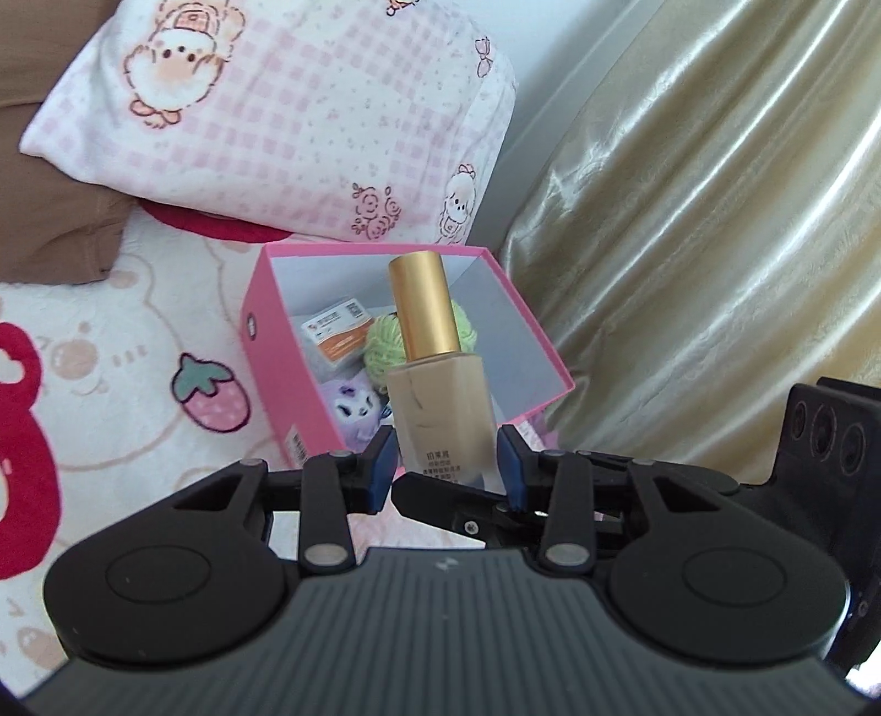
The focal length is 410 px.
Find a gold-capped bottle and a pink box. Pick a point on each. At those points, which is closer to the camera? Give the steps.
Gold-capped bottle: at (439, 394), depth ≈ 15.0 cm
Pink box: at (295, 279), depth ≈ 35.8 cm
Compare the depths: 15.0 < 35.8
Closer: gold-capped bottle
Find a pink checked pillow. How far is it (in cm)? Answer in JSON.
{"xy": [350, 120], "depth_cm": 43.2}
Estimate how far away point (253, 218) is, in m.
0.41
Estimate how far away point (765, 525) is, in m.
0.06
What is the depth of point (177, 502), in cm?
6.9
